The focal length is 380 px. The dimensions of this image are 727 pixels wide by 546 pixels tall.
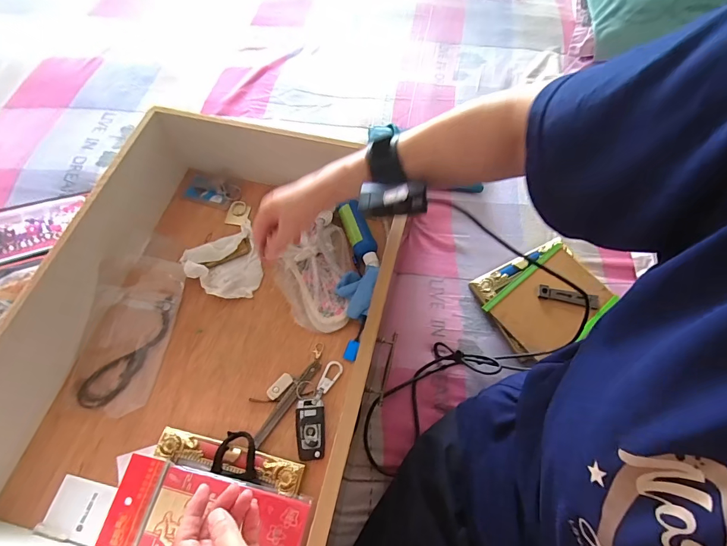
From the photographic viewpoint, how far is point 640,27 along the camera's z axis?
36.19 inches

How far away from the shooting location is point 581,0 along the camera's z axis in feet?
3.304

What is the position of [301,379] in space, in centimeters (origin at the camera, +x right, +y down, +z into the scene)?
(-8.1, 14.2, 50.3)

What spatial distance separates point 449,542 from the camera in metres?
0.360

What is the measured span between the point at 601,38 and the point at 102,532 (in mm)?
1294

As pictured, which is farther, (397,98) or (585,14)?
(585,14)

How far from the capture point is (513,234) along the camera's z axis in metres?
0.652

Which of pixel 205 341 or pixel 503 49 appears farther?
pixel 503 49

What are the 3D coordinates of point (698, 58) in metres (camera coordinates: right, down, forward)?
(0.161, -0.102, 0.185)

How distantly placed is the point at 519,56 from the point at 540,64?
53 mm

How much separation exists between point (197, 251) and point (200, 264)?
1.31 inches

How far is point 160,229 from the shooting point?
61.1cm

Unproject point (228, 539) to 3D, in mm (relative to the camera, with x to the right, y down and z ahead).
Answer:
(-104, 207, 290)

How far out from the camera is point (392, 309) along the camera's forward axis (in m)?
0.587

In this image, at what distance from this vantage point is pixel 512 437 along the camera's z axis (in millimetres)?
358

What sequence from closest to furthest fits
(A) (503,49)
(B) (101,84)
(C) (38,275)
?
(C) (38,275), (B) (101,84), (A) (503,49)

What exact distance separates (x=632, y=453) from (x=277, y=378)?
0.411 m

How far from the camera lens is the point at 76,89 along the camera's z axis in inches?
30.77

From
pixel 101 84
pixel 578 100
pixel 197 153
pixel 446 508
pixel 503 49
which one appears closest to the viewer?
pixel 578 100

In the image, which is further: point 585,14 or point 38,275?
point 585,14

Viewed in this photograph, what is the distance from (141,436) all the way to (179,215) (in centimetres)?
33.5

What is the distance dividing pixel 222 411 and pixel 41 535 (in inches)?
8.89

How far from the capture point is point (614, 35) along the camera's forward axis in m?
0.919
